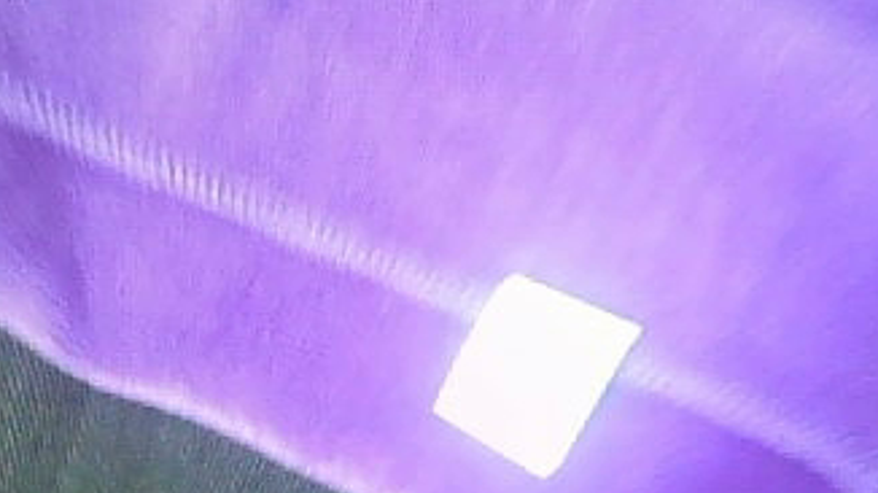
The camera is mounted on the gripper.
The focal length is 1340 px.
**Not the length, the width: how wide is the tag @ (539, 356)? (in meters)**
approx. 0.03 m

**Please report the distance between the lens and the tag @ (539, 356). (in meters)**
approx. 0.25 m

